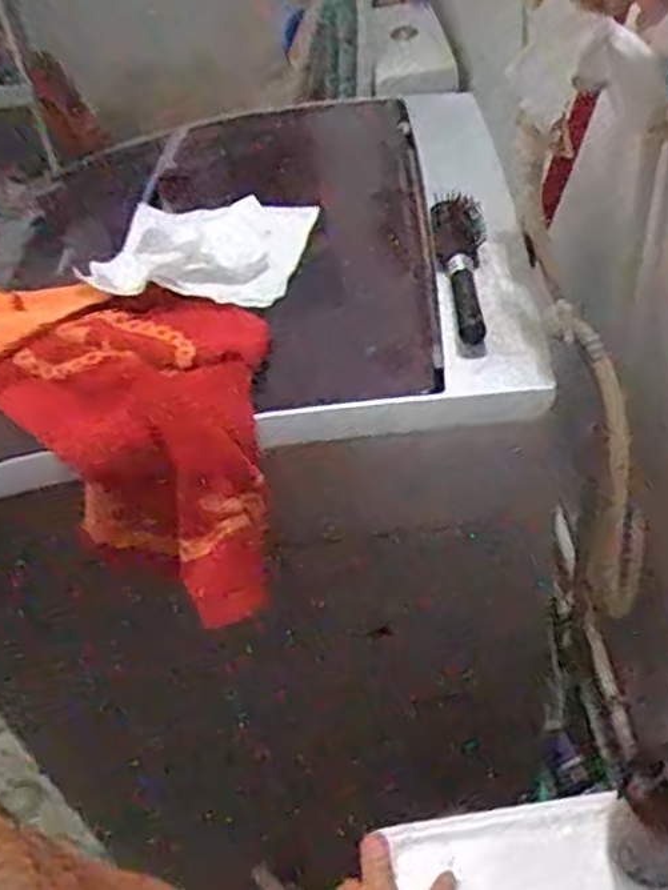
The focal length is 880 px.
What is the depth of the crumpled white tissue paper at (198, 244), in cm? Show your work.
Edge pixels: (78, 274), (284, 294)
Actual size ~ 19.5 cm
Size in the image = sqrt((284 - 78)**2 + (294 - 274)**2) = 207 px
Distance from the camera = focal length * actual size / size in the image = 880 * 19.5 / 207 = 82.9 cm
